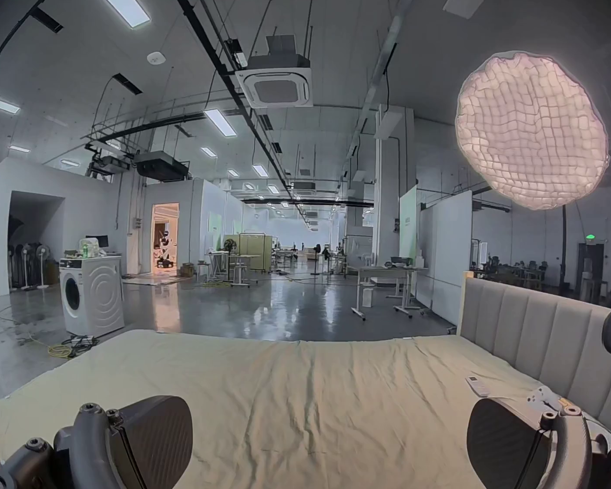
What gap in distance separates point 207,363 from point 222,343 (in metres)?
0.235

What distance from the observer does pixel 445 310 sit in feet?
9.916

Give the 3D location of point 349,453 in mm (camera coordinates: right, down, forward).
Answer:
(92, 488, 434)

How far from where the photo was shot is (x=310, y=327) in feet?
9.887

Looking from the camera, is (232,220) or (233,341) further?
(232,220)

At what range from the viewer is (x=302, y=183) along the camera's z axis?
27.099 feet

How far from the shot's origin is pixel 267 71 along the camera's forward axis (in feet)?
9.292

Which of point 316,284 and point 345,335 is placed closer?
point 345,335

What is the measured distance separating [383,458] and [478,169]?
1497 mm

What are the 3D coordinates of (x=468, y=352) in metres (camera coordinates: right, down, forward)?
(0.786, 0.509, 0.945)

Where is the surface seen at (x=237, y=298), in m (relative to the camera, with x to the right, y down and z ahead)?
(-1.321, 0.998, 4.583)

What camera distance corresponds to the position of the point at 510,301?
2.714 feet

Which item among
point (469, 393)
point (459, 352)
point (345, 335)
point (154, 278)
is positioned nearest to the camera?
point (469, 393)

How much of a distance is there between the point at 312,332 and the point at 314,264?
15.828ft

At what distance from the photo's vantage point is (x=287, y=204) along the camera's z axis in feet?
26.039

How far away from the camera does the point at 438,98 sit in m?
5.209

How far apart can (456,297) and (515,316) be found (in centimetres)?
227.8

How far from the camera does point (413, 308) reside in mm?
3705

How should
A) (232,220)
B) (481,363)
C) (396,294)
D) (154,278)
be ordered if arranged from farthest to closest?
(232,220) > (154,278) > (396,294) > (481,363)

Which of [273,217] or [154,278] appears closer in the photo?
[154,278]

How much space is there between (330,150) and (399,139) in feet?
9.199

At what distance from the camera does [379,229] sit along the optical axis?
627.4cm

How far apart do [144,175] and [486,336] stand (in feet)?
28.053
